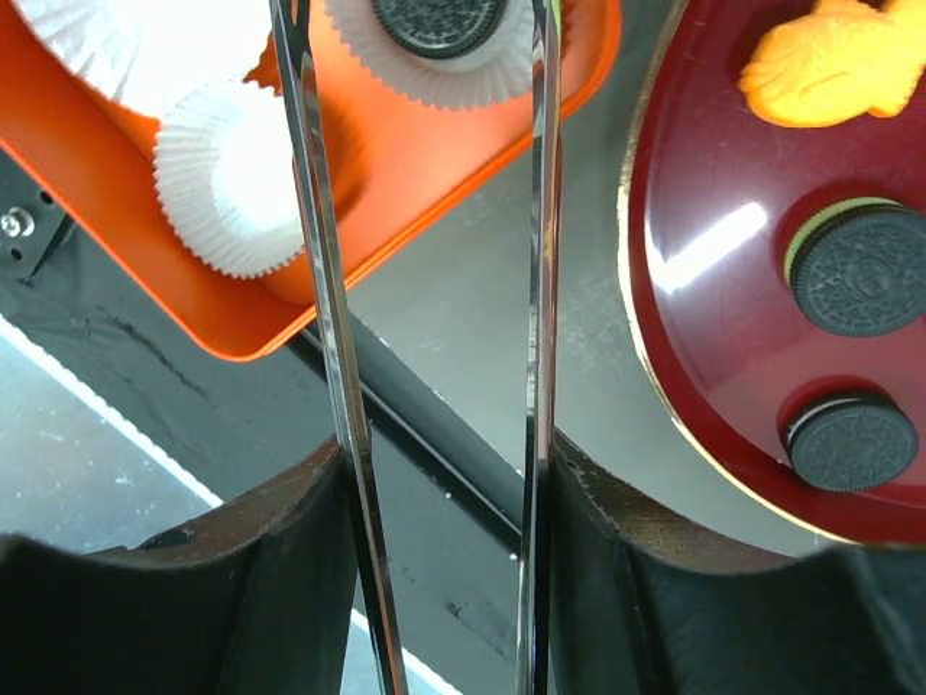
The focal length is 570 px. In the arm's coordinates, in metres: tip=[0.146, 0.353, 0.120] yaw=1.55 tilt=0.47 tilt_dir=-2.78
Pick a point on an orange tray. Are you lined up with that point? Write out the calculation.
Orange tray: at (413, 159)
Where the gripper would land: (498, 294)
Error right in the image ~ -0.035 m
Error up in the image ~ 0.055 m
Image right, in the arm's axes = (cos(yaw), sin(yaw)) = (cos(1.55), sin(1.55)) = (0.021, 1.000)
Image up, in the arm's axes = (-sin(yaw), cos(yaw)) = (-1.000, 0.021)
Move = error right * image right + error up * image up = -0.035 * (0.021, 1.000) + 0.055 * (-1.000, 0.021) = (-0.056, -0.034) m
Goal = tip + move = (0.146, 0.353) + (-0.056, -0.034) = (0.090, 0.319) m
Distance to move = sqrt((-0.056)**2 + (-0.034)**2) = 0.066 m
Lined up (within 0.02 m)? 0.066 >= 0.02, so no
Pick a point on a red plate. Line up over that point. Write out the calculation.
Red plate: at (725, 181)
Where the gripper would land: (498, 294)
Error right in the image ~ 0.081 m
Error up in the image ~ 0.053 m
Image right, in the arm's axes = (cos(yaw), sin(yaw)) = (cos(1.55), sin(1.55)) = (0.021, 1.000)
Image up, in the arm's axes = (-sin(yaw), cos(yaw)) = (-1.000, 0.021)
Move = error right * image right + error up * image up = 0.081 * (0.021, 1.000) + 0.053 * (-1.000, 0.021) = (-0.051, 0.082) m
Goal = tip + move = (0.146, 0.353) + (-0.051, 0.082) = (0.095, 0.435) m
Distance to move = sqrt((-0.051)**2 + 0.082**2) = 0.097 m
Lined up before the move (within 0.02 m)? 0.097 >= 0.02, so no
